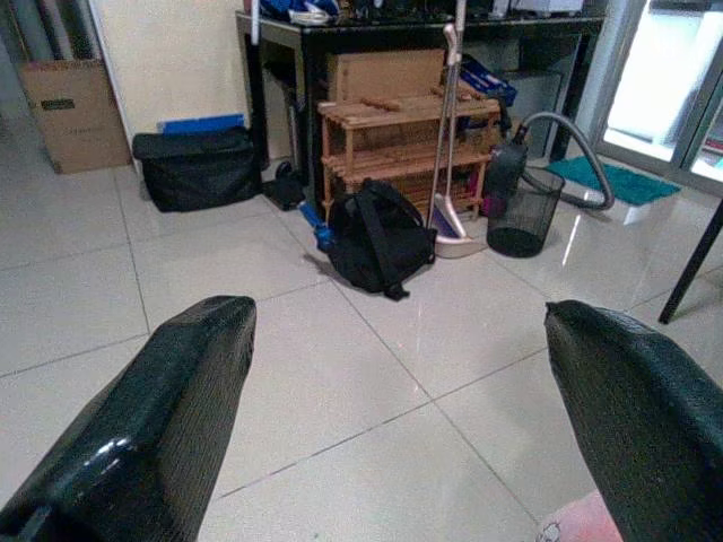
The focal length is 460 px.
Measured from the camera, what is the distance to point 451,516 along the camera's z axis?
863mm

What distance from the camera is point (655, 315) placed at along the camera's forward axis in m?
1.33

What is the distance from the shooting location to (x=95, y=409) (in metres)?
0.06

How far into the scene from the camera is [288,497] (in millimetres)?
880

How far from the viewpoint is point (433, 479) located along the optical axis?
917mm

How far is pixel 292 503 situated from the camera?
87.3 cm

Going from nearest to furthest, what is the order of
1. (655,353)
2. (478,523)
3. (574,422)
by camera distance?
(655,353) < (574,422) < (478,523)

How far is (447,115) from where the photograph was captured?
143.9 cm

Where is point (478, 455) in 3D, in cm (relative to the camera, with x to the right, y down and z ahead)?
(23.3, 38.5, 96.1)

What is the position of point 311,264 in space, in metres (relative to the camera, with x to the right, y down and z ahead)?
(-0.180, -0.022, 1.500)

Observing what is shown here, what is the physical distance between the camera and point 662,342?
7.4 centimetres

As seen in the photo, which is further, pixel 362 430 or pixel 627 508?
pixel 362 430

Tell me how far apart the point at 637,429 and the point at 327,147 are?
152.8 centimetres

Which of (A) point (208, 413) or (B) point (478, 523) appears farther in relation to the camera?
(B) point (478, 523)

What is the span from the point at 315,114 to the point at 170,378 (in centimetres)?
153.7

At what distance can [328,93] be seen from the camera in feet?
4.94

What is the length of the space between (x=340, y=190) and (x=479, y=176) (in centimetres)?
52.0

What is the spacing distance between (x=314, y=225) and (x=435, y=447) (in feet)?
2.32

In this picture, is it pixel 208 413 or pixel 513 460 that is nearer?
pixel 208 413

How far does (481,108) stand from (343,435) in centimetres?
110.1

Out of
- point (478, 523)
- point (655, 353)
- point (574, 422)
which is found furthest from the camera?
point (478, 523)

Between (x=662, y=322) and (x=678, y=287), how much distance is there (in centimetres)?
12.1

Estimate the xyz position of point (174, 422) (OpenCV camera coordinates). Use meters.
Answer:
(-0.026, 0.021, 0.062)
